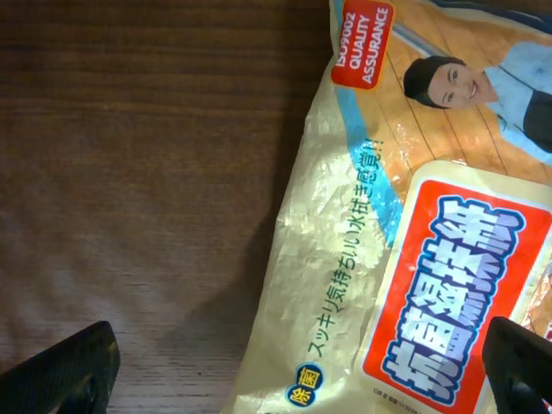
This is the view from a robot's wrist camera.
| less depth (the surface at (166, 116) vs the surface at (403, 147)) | the surface at (403, 147) |
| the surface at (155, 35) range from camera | 155 millimeters |
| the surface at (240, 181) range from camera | 168 millimeters |
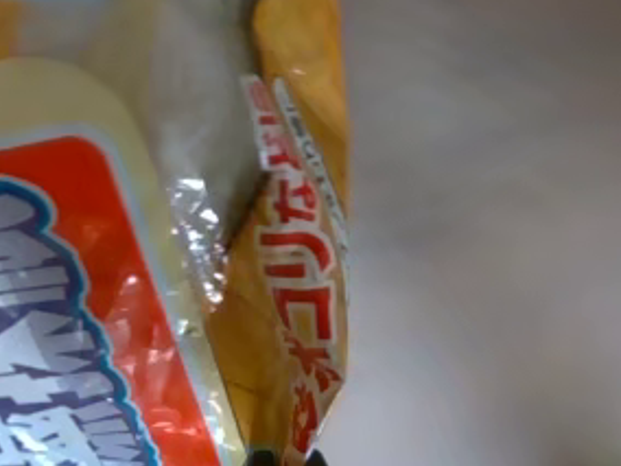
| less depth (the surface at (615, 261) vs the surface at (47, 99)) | the surface at (47, 99) |
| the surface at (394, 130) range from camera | 168 millimeters |
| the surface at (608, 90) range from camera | 202 millimeters |
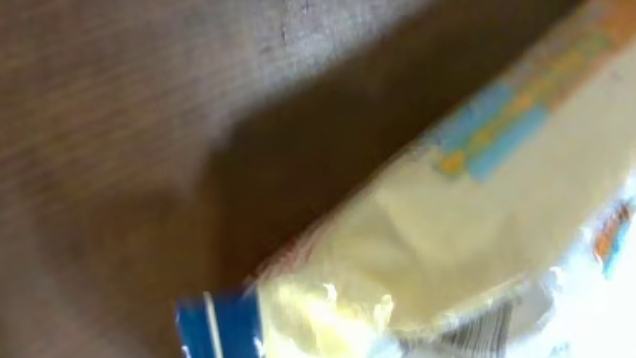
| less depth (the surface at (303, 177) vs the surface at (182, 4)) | the surface at (182, 4) |
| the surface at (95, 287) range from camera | 91 millimeters |
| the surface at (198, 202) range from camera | 98 millimeters |
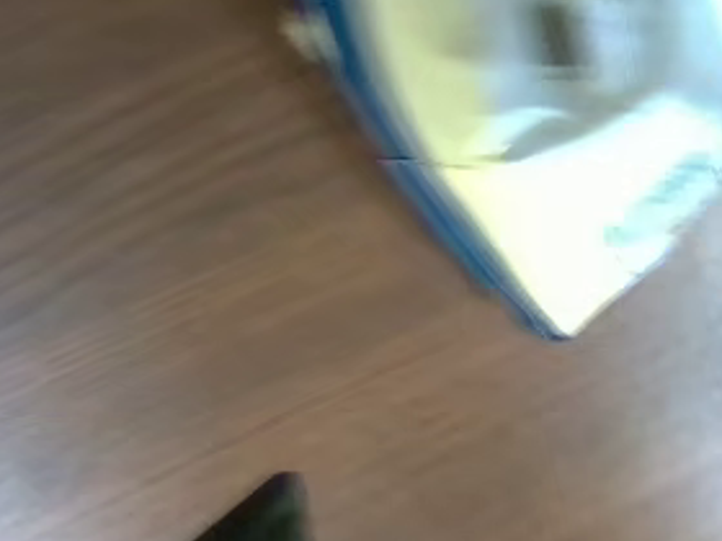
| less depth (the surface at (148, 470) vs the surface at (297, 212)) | the surface at (297, 212) |
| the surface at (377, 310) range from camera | 234 millimeters |
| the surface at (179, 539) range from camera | 263 millimeters |
